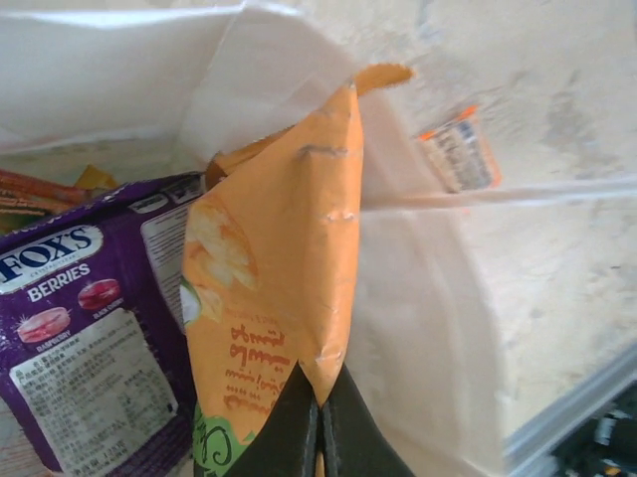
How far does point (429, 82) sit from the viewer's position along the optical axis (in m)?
0.40

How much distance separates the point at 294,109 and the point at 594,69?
0.44 meters

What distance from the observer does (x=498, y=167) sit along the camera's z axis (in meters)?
0.45

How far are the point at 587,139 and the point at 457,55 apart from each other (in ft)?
0.78

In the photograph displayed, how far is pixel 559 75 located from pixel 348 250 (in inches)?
21.45

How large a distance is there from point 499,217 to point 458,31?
21.1 centimetres

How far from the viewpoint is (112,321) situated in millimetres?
167

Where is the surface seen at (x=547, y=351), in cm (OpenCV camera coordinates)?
(29.5, 14.6, 48.5)

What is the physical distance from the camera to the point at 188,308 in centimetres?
15.0

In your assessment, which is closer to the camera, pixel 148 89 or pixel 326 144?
pixel 326 144

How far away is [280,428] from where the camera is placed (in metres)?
0.06

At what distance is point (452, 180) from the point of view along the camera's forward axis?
0.41m

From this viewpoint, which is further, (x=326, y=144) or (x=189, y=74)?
(x=189, y=74)

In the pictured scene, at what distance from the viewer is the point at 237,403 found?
0.428 ft

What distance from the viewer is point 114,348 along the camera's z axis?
16.7 cm

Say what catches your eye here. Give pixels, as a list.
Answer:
- orange packet (274, 277)

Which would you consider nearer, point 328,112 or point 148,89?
point 328,112

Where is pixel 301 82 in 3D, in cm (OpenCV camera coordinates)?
(-1.2, -13.8, 34.9)
